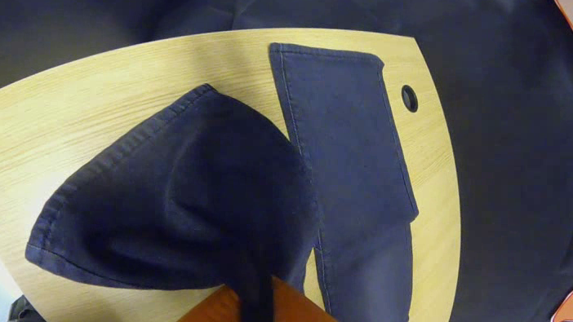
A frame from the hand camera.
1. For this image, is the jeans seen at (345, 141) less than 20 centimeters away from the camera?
nope
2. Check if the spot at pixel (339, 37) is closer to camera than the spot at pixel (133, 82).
nope
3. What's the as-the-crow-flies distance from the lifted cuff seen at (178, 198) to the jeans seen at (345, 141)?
around 22.5 centimeters
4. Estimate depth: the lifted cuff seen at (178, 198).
around 21.7 centimeters
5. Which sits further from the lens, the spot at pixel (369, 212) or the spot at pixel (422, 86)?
the spot at pixel (422, 86)
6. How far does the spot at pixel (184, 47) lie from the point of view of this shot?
around 24.5 centimeters
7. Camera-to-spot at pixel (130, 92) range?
around 21.5 centimeters
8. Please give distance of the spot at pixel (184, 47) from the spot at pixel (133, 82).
around 7.3 centimeters
